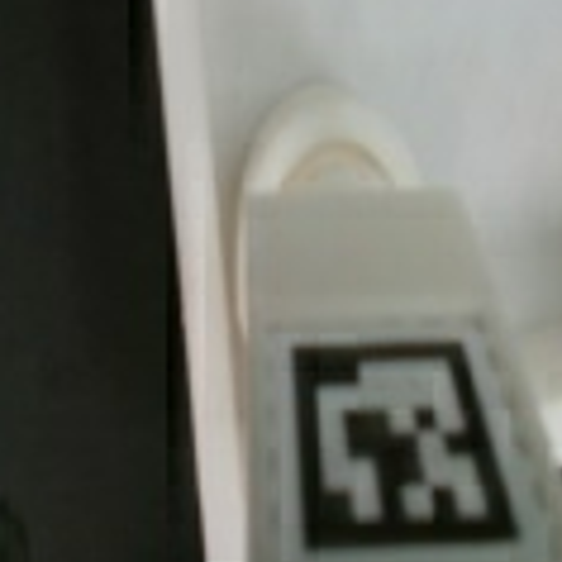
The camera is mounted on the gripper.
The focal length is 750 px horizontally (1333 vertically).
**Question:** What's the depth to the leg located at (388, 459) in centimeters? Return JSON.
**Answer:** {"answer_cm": 7.6}

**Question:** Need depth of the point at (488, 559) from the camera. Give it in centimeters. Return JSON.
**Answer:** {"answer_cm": 6.9}

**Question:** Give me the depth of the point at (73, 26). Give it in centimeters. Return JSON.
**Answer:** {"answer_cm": 14.6}

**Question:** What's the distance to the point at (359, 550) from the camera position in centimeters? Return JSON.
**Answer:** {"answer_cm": 7.0}

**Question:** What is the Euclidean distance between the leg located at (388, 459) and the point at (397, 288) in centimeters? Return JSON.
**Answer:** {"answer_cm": 2.0}

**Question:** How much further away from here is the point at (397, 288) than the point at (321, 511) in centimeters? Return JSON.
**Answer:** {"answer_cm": 2.1}

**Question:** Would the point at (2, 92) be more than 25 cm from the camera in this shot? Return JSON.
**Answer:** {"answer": false}

